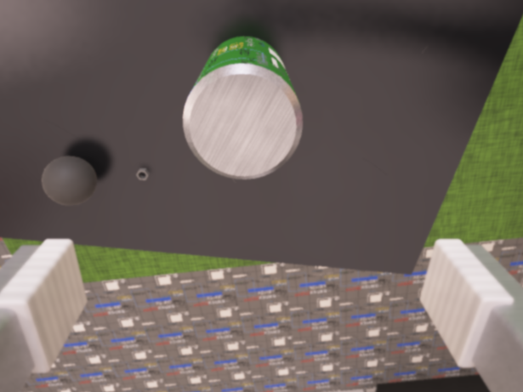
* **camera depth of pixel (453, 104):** 33 cm
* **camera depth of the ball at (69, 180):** 31 cm
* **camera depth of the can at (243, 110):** 20 cm
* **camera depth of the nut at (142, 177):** 35 cm
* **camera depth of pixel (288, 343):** 165 cm
